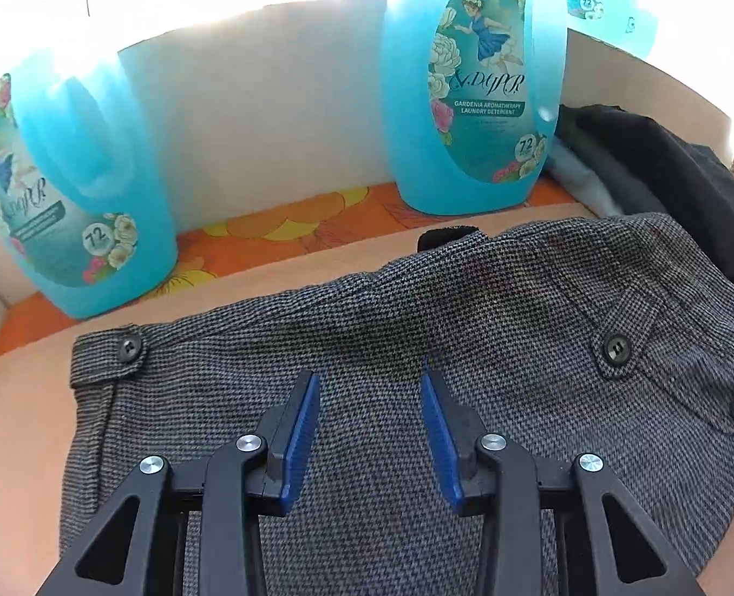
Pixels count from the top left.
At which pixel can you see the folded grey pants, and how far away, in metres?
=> [484, 324], 0.158 metres
